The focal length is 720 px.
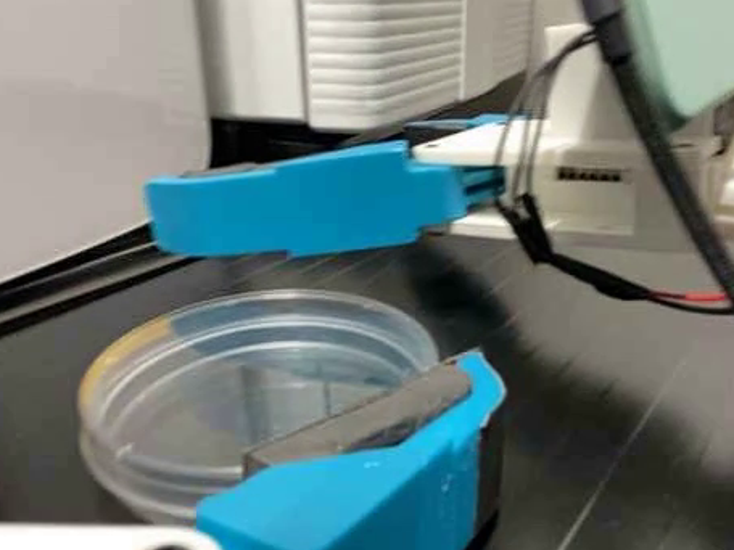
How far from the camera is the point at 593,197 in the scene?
20.2 cm

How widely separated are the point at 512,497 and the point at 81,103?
252 mm

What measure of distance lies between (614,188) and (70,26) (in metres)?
0.234

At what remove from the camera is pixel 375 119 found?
1.239 ft

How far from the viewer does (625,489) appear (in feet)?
0.554

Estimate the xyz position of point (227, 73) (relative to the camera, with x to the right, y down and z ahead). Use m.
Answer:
(-0.073, -0.107, 0.393)

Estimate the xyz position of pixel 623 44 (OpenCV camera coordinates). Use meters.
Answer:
(0.041, -0.037, 0.114)

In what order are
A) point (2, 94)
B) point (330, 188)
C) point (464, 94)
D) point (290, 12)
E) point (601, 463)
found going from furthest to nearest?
1. point (464, 94)
2. point (290, 12)
3. point (2, 94)
4. point (330, 188)
5. point (601, 463)

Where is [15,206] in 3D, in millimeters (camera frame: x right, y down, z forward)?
(-140, -27, 302)

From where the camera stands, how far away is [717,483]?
0.558 ft

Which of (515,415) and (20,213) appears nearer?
(515,415)

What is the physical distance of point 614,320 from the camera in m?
0.252

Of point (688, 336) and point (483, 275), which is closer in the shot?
point (688, 336)

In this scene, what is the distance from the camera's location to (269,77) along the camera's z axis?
15.17 inches

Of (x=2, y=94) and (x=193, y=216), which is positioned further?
(x=2, y=94)

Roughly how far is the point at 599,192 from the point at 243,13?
0.242 meters

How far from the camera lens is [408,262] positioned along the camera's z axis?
305 millimetres

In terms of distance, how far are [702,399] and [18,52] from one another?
0.276m

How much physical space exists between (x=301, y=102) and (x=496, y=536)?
11.00 inches

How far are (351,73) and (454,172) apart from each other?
166mm

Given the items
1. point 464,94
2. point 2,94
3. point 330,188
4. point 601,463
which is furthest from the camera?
point 464,94

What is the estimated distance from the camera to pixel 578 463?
0.585 feet

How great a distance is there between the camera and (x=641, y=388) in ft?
0.688
